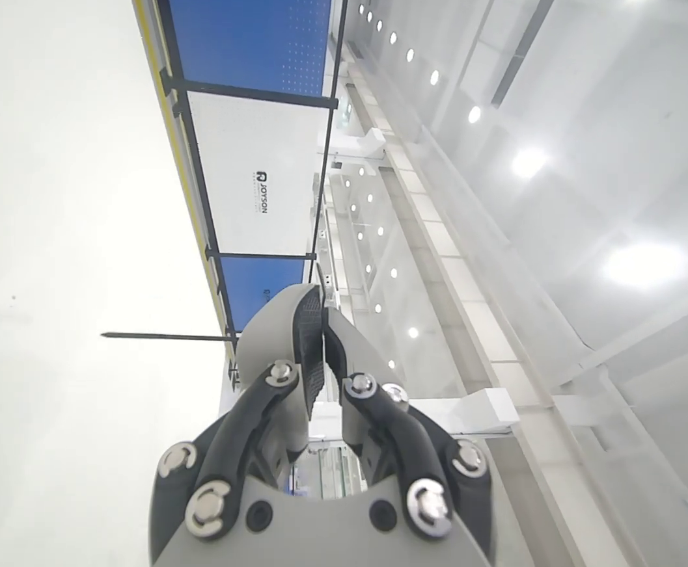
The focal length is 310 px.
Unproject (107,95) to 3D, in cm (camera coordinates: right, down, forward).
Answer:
(-20.4, -16.3, 25.0)

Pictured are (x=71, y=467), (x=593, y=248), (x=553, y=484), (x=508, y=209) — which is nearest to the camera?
(x=71, y=467)

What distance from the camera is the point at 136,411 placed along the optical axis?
0.999 feet

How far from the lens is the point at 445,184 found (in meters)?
4.380

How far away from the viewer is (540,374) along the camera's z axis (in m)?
2.784

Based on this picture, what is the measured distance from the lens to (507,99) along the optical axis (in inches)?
137.96

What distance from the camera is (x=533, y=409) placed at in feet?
8.422

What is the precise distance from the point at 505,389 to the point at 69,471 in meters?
3.072

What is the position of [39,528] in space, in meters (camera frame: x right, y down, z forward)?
(-0.198, 0.159, 0.157)

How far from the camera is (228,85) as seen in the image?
191.6cm

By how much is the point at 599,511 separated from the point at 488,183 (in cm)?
321.6

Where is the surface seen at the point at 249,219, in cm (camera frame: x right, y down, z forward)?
(-71.8, -48.3, 226.6)

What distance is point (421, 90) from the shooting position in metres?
5.240

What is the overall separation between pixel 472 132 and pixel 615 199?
211.3 cm

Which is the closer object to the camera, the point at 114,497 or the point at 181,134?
the point at 114,497

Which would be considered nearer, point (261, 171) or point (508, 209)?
point (261, 171)

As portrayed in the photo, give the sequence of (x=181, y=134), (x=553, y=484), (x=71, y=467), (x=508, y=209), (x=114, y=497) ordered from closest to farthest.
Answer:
(x=71, y=467), (x=114, y=497), (x=181, y=134), (x=553, y=484), (x=508, y=209)

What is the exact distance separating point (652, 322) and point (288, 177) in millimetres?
2597

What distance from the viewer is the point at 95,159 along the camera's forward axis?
0.233m

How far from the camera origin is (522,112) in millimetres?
3282

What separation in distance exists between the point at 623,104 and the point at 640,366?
74.32 inches

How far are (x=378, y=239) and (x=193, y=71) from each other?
4194 mm

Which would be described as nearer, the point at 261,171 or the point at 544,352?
the point at 261,171
